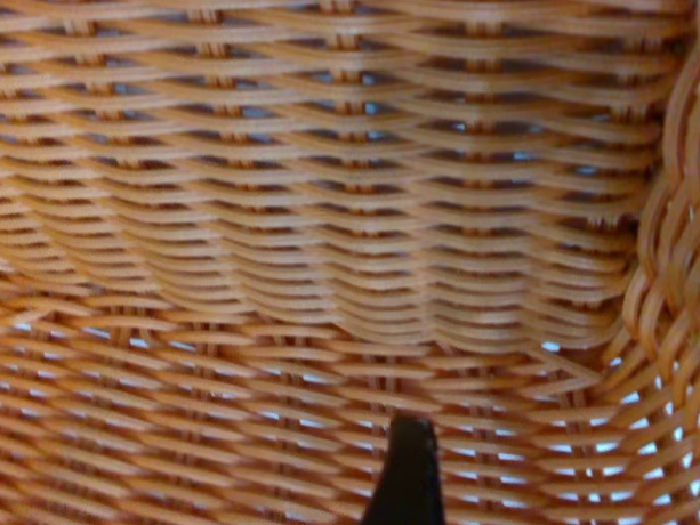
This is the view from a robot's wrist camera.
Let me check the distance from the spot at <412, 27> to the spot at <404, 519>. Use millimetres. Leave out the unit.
93

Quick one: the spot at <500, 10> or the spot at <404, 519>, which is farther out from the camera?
spot at <500, 10>

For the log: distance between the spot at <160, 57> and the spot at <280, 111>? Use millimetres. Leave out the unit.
29

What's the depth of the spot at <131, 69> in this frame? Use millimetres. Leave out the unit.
162

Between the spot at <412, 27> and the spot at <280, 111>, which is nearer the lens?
spot at <412, 27>

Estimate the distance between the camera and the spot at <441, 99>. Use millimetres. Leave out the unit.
146

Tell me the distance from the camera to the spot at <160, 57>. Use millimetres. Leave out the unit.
157

